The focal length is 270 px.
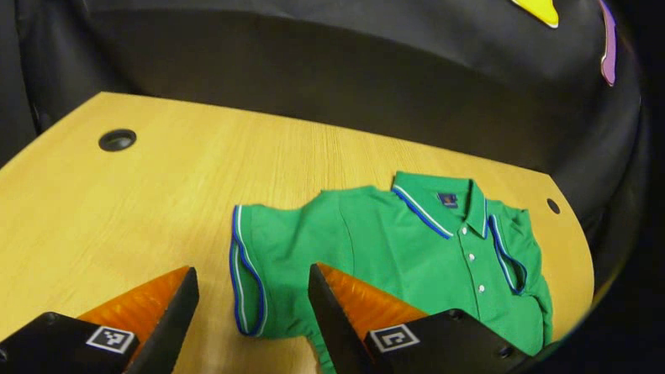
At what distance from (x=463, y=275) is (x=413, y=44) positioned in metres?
0.326

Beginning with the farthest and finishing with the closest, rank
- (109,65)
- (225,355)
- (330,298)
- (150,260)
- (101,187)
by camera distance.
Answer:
(109,65)
(101,187)
(150,260)
(225,355)
(330,298)

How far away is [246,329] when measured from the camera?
156mm

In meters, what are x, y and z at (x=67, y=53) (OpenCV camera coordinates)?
(-0.457, -0.270, 0.242)

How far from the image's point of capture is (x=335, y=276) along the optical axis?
5.50 inches

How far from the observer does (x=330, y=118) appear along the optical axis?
41.2 centimetres

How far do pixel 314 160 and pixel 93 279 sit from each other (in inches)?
11.11

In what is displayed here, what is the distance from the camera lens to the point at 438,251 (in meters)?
0.268

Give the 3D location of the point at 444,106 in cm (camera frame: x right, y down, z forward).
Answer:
(18.9, -13.8, 39.4)

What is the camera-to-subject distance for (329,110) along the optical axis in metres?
0.401

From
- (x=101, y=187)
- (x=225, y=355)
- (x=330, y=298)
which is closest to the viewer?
(x=330, y=298)

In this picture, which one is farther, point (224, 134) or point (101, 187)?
point (224, 134)

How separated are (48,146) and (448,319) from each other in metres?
0.432

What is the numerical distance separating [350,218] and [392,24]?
284 mm

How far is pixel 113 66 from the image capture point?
295mm

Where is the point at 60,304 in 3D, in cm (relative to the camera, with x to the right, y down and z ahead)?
(-18.7, 11.4, 10.3)

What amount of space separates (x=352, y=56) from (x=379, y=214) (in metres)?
0.235

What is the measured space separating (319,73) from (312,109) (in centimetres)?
6.9

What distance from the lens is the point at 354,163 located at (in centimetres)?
35.8

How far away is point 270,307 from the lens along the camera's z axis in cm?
17.4

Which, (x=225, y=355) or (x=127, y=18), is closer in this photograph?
(x=225, y=355)

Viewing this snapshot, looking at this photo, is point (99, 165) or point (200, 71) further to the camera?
point (200, 71)

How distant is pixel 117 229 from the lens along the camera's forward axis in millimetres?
174
